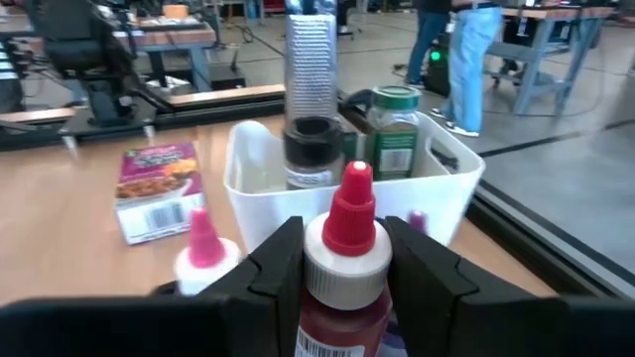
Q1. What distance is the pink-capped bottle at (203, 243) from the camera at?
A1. 13.1 cm

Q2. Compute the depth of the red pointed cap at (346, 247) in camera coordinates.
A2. 8.7 cm

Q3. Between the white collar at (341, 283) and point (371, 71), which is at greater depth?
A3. Point (371, 71)

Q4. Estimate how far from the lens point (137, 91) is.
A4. 50.1 cm

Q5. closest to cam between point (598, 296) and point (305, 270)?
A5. Point (305, 270)

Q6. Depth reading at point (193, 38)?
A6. 160.3 cm

